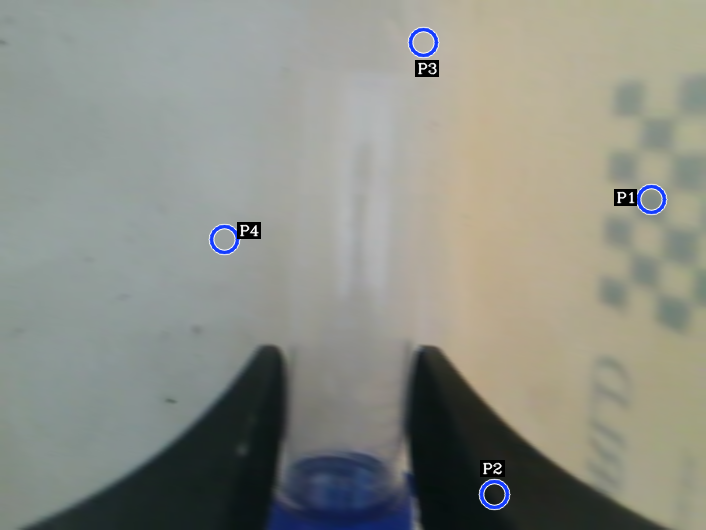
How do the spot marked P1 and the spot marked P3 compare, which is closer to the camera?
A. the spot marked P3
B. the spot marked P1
B. the spot marked P1
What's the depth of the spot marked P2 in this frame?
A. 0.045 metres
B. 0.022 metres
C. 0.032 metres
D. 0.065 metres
D. 0.065 metres
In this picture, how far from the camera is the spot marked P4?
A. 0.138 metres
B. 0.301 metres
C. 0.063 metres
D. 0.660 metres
A. 0.138 metres
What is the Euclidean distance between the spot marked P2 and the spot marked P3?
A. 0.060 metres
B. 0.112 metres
B. 0.112 metres
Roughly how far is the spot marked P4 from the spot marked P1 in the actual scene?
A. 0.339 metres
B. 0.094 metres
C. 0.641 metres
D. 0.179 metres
B. 0.094 metres
